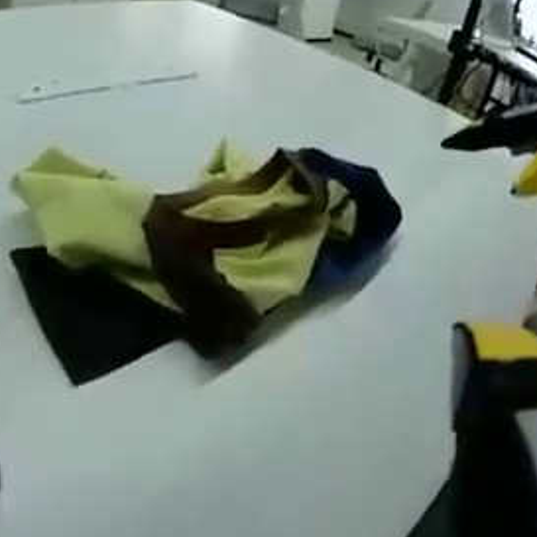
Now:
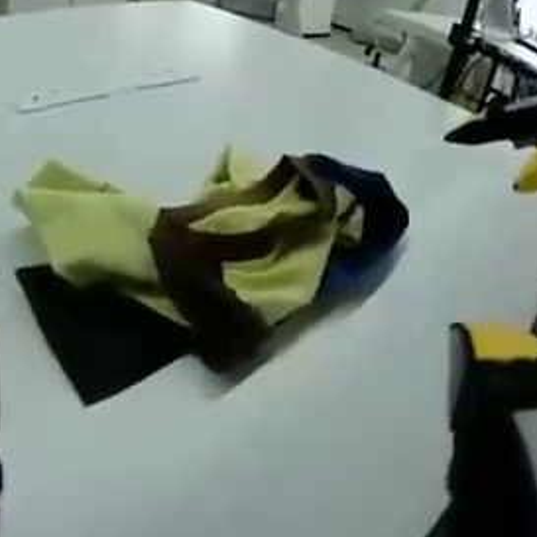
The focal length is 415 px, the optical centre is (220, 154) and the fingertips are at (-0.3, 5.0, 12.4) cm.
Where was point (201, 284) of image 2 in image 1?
[193, 271]
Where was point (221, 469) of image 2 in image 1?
[208, 454]
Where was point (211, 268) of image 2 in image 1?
[203, 255]
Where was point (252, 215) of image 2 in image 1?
[246, 204]
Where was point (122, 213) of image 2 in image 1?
[117, 200]
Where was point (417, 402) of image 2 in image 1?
[413, 398]
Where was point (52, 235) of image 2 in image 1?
[47, 218]
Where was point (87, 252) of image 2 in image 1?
[81, 235]
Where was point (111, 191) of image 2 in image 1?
[107, 178]
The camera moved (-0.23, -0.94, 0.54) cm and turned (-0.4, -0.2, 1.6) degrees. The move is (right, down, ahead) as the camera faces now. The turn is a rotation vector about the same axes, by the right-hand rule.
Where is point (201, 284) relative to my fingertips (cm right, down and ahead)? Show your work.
In image 1: (193, 271)
Lens distortion: too large to triangulate
Estimated depth ≈ 24.4 cm
Right of the camera ≈ -1.2 cm
Down from the camera ≈ 7.9 cm
From the fingertips = (right, down, depth) - fingertips = (-1.2, 7.9, 24.4) - (-0.3, 5.0, 12.4) = (-0.9, 2.9, 12.0) cm
Between the fingers? no
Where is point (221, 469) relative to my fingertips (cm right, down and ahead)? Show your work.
In image 1: (208, 454)
Lens distortion: too large to triangulate
Estimated depth ≈ 17.6 cm
Right of the camera ≈ 0.0 cm
Down from the camera ≈ 17.0 cm
From the fingertips = (right, down, depth) - fingertips = (0.0, 17.0, 17.6) - (-0.3, 5.0, 12.4) = (0.3, 12.0, 5.2) cm
Between the fingers? no
